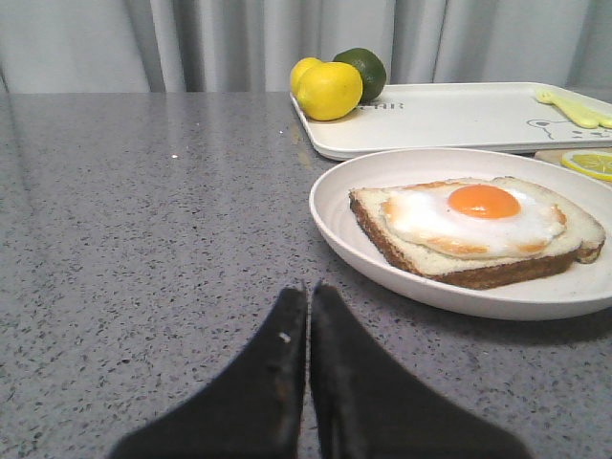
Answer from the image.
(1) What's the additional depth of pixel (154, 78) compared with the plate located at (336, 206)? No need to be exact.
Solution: Approximately 14 inches.
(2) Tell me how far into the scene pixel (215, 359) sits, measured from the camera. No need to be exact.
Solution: Approximately 8 inches.
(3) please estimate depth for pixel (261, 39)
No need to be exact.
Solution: Approximately 27 inches.
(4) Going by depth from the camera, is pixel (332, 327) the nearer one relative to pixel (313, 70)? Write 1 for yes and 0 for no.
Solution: 1
